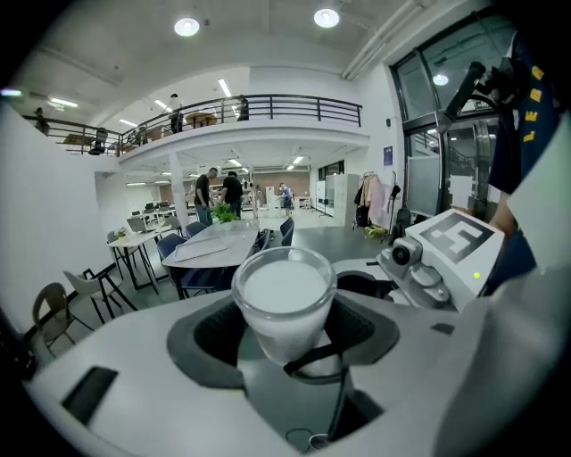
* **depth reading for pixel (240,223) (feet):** 5
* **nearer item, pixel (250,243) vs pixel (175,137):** pixel (250,243)
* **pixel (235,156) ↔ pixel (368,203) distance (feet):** 17
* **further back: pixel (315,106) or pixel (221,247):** pixel (315,106)
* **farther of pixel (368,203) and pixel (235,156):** pixel (235,156)
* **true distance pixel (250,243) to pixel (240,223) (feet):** 2
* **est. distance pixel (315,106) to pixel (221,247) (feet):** 14
